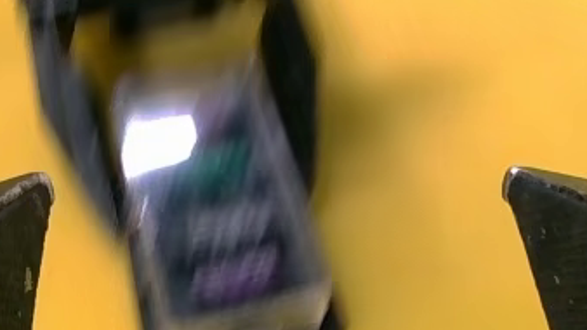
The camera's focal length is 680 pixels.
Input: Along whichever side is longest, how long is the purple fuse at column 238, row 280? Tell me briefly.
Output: It's about 0.8 in long.
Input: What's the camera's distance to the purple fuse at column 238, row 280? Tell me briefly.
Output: Close to 5.9 in.
